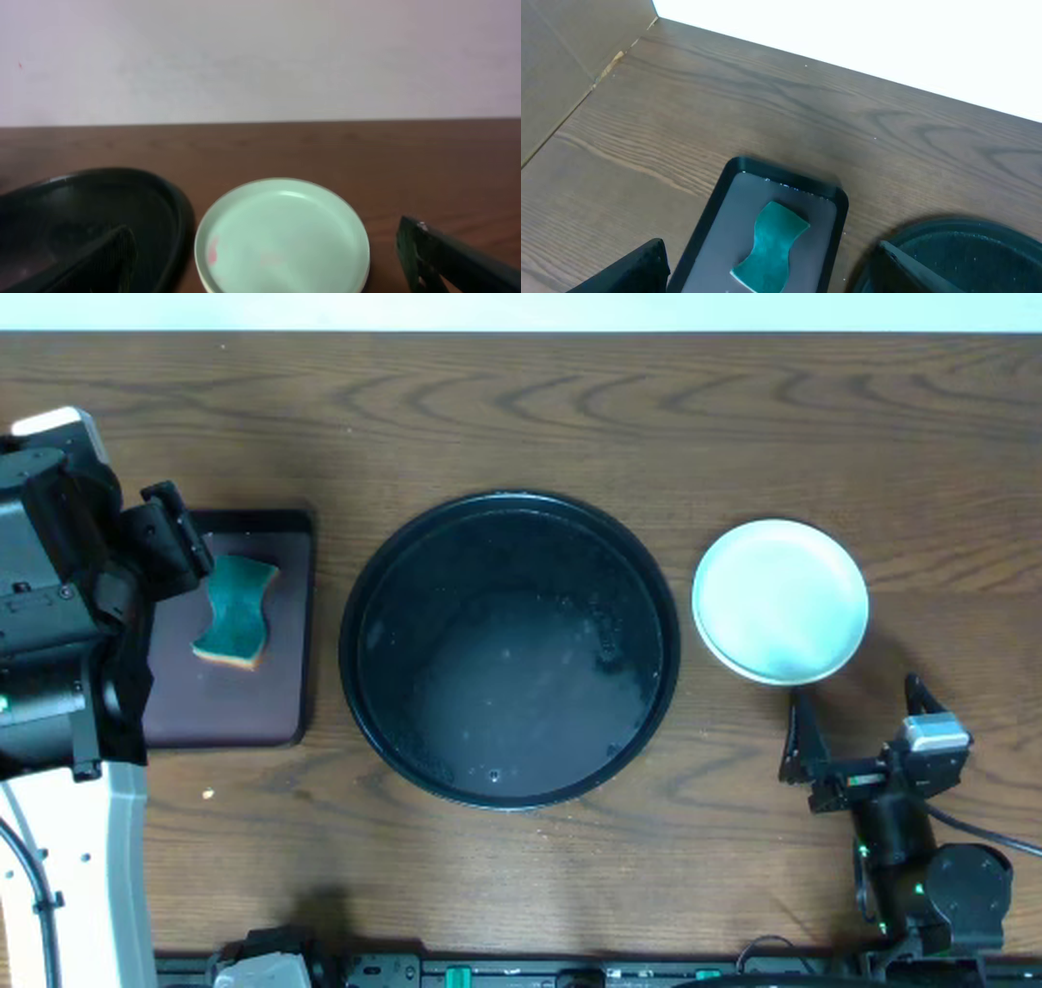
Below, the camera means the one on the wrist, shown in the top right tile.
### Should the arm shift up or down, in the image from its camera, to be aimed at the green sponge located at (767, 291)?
Down.

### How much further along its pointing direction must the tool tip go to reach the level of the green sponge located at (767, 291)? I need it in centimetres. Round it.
Approximately 17 cm.

